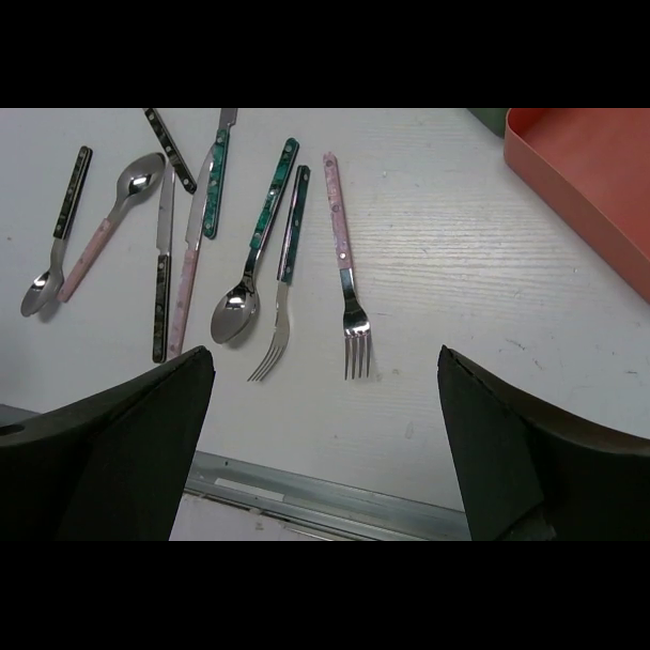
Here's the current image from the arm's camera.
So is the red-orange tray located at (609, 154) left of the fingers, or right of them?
Right.

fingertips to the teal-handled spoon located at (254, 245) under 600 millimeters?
Yes.

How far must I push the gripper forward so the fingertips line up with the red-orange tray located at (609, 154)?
222 millimeters.

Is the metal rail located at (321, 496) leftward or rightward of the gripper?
Left.

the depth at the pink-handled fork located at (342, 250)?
388 millimeters.

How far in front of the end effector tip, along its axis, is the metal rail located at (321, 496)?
26 millimeters.

